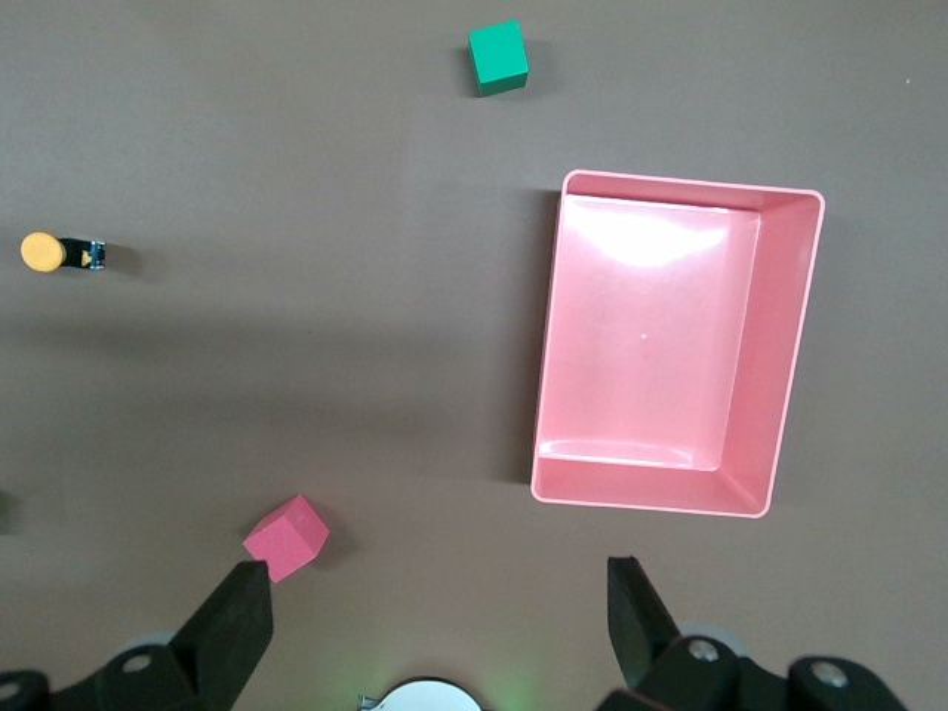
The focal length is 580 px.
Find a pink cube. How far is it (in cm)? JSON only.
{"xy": [288, 539], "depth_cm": 62.8}
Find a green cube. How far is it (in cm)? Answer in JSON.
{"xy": [498, 52], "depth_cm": 55.0}
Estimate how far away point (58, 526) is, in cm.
70.1
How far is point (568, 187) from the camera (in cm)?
57.9
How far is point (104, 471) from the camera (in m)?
0.686
